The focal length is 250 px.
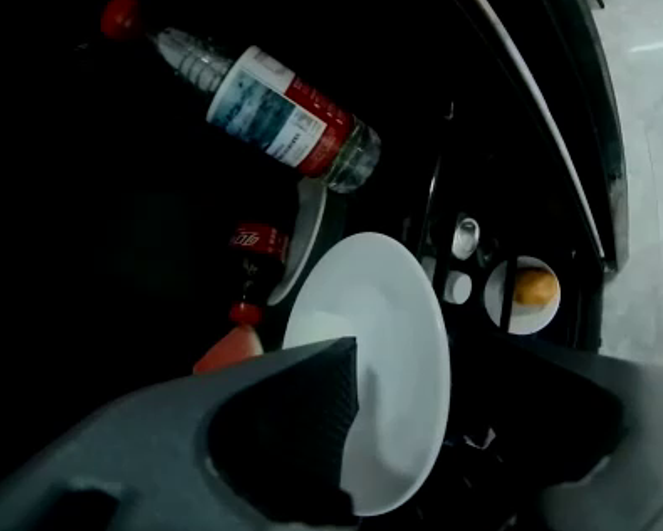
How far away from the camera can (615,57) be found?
291 millimetres

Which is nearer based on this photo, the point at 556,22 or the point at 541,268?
the point at 556,22

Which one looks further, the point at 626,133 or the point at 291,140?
the point at 626,133

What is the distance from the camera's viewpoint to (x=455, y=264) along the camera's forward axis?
1.048 ft

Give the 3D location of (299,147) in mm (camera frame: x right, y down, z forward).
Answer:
(-25, -79, 165)

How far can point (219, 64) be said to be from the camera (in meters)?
0.126

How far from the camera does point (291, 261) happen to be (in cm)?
26.6

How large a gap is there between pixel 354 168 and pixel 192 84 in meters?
0.125

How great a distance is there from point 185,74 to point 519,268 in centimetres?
51.9

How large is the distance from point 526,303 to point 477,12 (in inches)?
17.77

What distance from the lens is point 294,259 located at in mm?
259

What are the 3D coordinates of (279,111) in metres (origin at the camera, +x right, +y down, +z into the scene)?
(-0.037, -0.094, 0.146)

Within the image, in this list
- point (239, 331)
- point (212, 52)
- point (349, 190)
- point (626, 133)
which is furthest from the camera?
point (626, 133)

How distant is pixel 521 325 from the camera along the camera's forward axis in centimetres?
37.1

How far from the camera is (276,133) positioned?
15.7 centimetres

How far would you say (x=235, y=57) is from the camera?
0.415ft

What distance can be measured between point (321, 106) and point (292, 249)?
0.499ft
